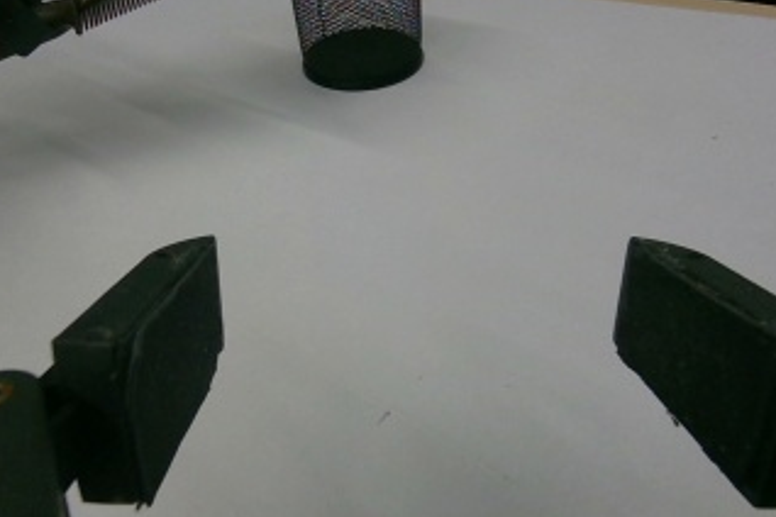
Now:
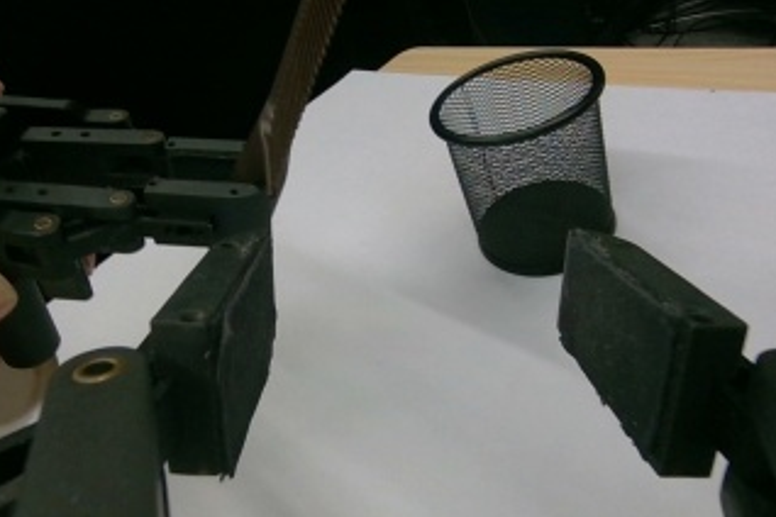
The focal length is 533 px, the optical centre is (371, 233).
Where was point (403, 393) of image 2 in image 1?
[216, 166]
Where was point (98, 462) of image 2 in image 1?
on the gripper
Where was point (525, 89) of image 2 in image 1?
out of view
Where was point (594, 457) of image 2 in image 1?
[379, 199]
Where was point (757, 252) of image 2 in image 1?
[523, 82]
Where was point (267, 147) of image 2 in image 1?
moved
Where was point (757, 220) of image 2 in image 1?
[527, 64]
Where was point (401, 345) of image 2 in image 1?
[218, 134]
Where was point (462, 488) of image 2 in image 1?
[263, 224]
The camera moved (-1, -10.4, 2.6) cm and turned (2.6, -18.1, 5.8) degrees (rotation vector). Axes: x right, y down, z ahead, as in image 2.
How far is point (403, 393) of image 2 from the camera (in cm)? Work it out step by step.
Same point in image 1: (216, 166)
Lens distortion: small
Without the rotation = (216, 166) rotated by (-2.6, 18.1, -5.8) degrees = (384, 200)
Parallax in y = 200 - 393 = -193 px
Pixels from centre = 200 - 233 = -33 px
Depth = (focal length * move down - pixels from centre * move ahead) / parallax = (533 * (-10.4) - (-33) * 2.6) / (-193) = (-5543.2 - (-85.8)) / (-193) = -5457.4 / (-193) = 28.3 cm
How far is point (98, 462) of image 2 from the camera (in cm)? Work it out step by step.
Same point in image 1: it moves with the camera, so can't triangulate
Estimated depth: about 5.3 cm
